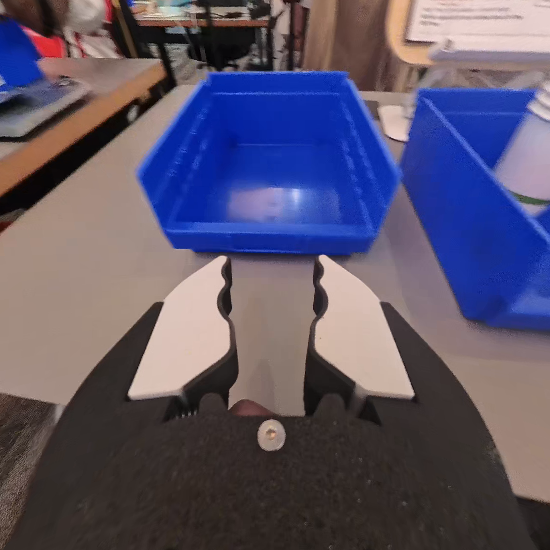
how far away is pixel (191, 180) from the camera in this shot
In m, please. 0.274 m
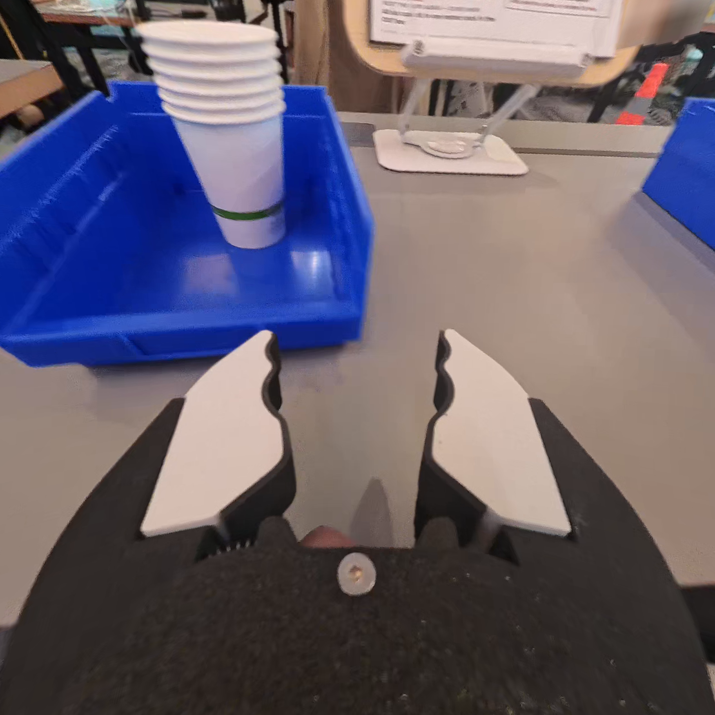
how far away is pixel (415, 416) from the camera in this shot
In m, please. 0.214 m
